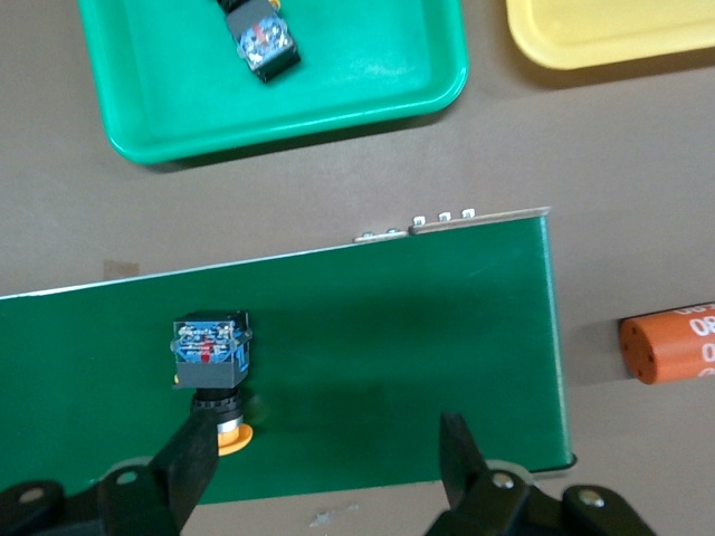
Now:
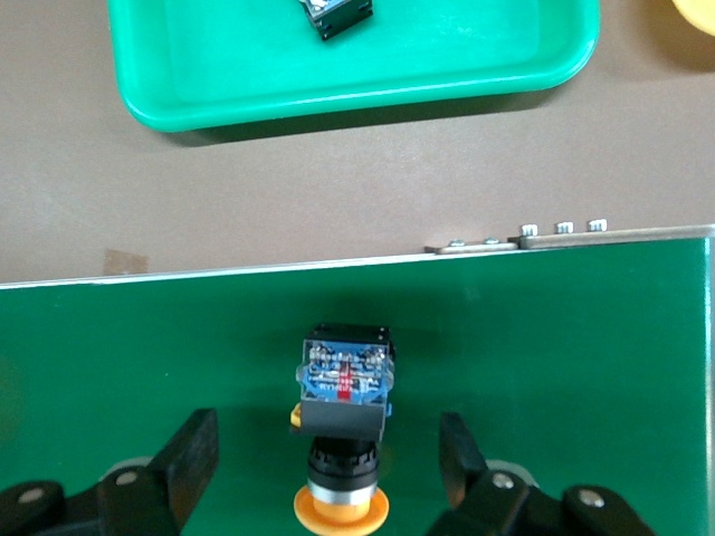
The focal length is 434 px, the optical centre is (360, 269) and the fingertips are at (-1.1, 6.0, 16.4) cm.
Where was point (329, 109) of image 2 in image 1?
[271, 139]
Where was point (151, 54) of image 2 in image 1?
[128, 102]
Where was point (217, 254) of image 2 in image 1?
[194, 257]
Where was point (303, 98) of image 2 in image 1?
[252, 130]
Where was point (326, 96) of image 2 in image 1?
[268, 129]
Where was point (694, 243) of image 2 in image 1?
[533, 222]
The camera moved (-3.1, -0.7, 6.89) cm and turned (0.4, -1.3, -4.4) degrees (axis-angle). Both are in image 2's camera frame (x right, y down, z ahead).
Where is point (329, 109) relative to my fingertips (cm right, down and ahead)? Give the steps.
In image 1: (271, 139)
Lens distortion: small
Without the rotation = (271, 139) rotated by (-0.4, 1.3, 4.4) degrees = (291, 137)
Parallax in x = 291 - 329 = -38 px
Pixels from centre = 291 - 360 = -69 px
Depth = (focal length × move right - pixels from centre × move ahead) / parallax = (434 × (-3.1) - (-69) × 6.89) / (-38) = (-1345.4 - (-475.41)) / (-38) = -869.99 / (-38) = 22.9 cm
Right of the camera = (x - centre x) × depth / focal length = (329 - 360) × 22.9 / 434 = -1.6 cm
Down from the camera = (y - centre y) × depth / focal length = (109 - 269) × 22.9 / 434 = -8.4 cm
Offset = (right, down, depth) - fingertips = (-1.6, -8.4, 22.9) - (-1.1, 6.0, 16.4) = (-0.5, -14.4, 6.5) cm
Would closing now pinch that exact spot? no
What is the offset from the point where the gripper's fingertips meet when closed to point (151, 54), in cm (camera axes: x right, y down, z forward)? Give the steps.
In image 1: (128, 102)
Lens distortion: small
Without the rotation = (128, 102) rotated by (-0.4, 1.3, 4.4) degrees = (154, 91)
Parallax in y = 91 - 54 = 37 px
Pixels from centre = 91 - 269 = -178 px
Depth = (focal length × move down - pixels from centre × move ahead) / parallax = (434 × (-0.7) - (-178) × 6.89) / 37 = (-303.8 - (-1226.42)) / 37 = 922.62 / 37 = 24.9 cm
Right of the camera ≈ -12.2 cm
Down from the camera ≈ -12.5 cm
Offset = (right, down, depth) - fingertips = (-12.2, -12.5, 24.9) - (-1.1, 6.0, 16.4) = (-11.1, -18.5, 8.5) cm
Would closing now pinch that exact spot? no
